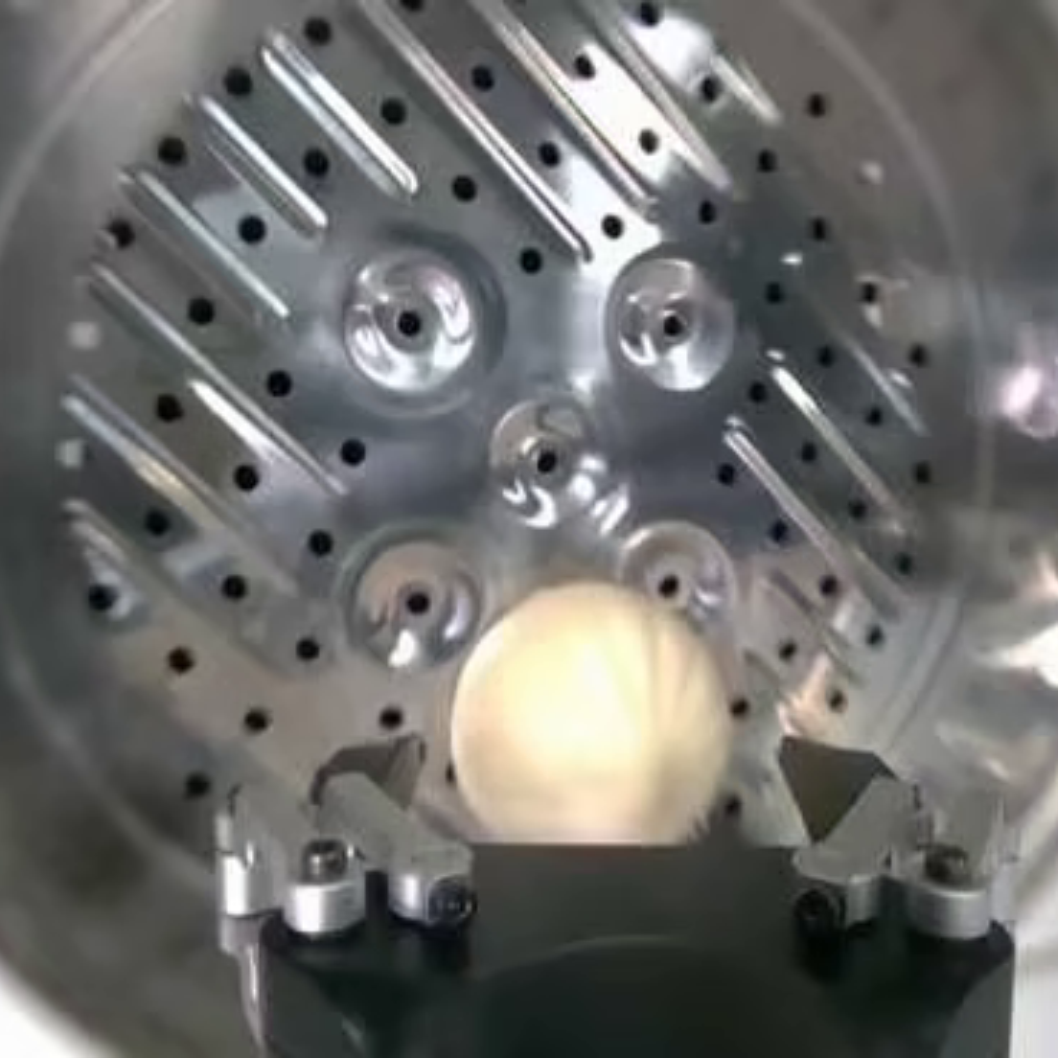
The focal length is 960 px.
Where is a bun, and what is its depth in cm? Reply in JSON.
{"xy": [593, 711], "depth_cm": 22.6}
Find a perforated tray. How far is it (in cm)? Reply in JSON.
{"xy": [493, 403], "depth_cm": 25.0}
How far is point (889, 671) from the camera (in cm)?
28.9
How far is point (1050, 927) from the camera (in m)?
0.525
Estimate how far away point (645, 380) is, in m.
0.260
